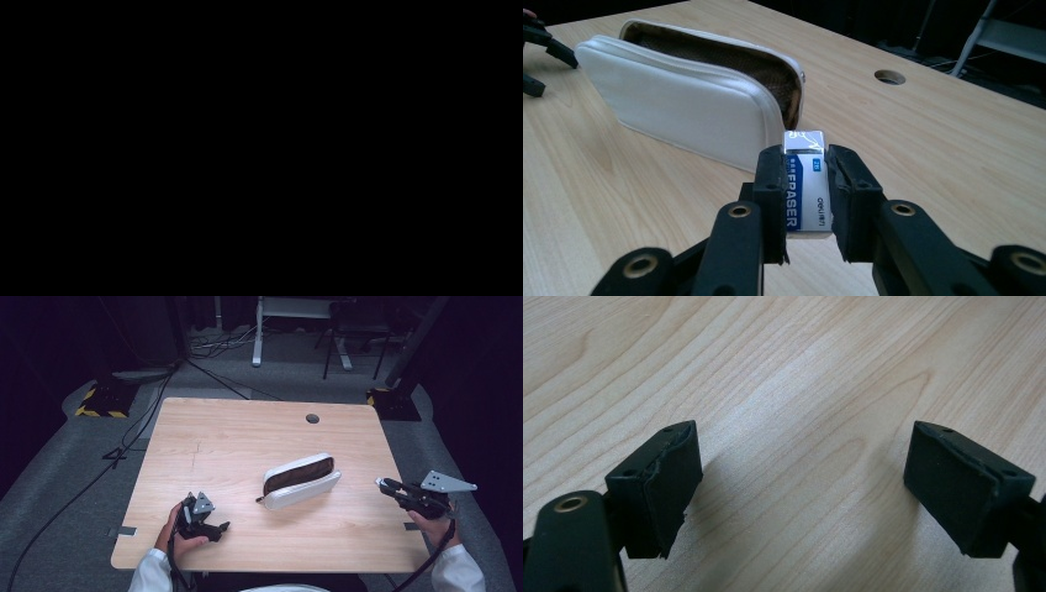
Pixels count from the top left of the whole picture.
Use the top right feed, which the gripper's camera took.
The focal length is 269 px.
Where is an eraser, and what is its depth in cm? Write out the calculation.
Pixel: (804, 181)
Edge pixels: (805, 131), (810, 231)
Size in pixels = sqrt((810 - 805)**2 + (231 - 131)**2) = 100 px
Physical size ~ 3.4 cm
Depth = focal length * physical size / size in pixels = 269 * 3.4 / 100 = 9.1 cm
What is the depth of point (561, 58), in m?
0.395
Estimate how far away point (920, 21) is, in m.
1.981
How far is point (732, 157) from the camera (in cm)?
26.3
